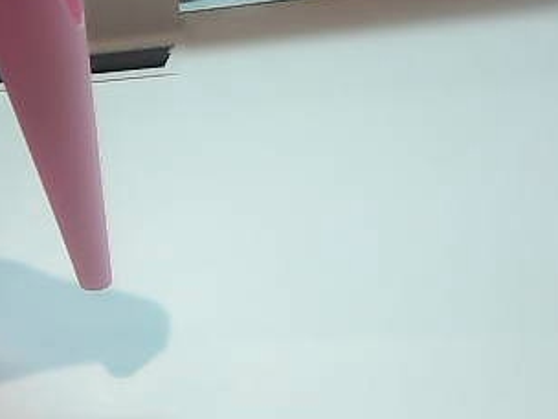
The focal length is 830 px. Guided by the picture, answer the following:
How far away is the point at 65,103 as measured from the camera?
0.883ft

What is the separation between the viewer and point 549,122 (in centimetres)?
50.8

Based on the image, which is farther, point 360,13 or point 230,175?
point 360,13

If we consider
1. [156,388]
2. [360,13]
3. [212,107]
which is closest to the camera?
[156,388]

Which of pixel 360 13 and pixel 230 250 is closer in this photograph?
pixel 230 250

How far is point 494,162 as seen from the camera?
0.475 metres

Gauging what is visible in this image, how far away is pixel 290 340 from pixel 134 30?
47.5 cm

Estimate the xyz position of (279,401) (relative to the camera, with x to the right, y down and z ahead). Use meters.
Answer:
(0.000, 0.074, 0.323)

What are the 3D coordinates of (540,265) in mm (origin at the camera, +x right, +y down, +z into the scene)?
(115, 25, 385)

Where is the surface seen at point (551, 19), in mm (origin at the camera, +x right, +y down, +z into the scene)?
(201, -141, 659)

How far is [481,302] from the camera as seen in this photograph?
14.43 inches

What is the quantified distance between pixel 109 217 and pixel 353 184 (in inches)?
5.44

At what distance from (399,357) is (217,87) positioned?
0.333 metres

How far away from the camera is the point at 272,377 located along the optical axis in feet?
1.104

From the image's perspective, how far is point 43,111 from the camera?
0.268 meters

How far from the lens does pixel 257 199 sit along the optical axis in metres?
0.466

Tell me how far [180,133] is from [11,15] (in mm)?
311

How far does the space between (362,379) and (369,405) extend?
0.57 inches

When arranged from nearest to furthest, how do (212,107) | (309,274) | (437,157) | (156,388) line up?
1. (156,388)
2. (309,274)
3. (437,157)
4. (212,107)

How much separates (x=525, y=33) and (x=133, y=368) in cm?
42.3

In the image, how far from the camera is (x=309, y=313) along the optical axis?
0.371 meters

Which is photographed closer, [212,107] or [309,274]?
[309,274]

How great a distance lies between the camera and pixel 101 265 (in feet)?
1.012
